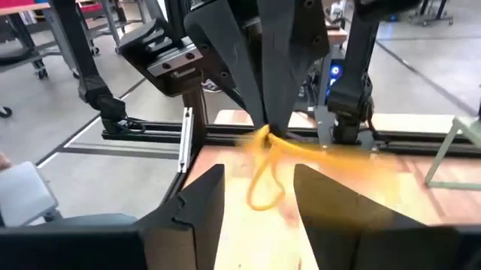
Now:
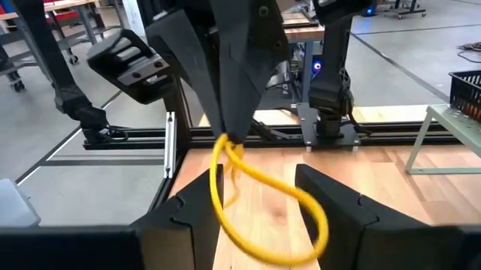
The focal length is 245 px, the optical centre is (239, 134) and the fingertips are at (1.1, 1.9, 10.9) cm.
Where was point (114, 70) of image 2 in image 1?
[144, 60]
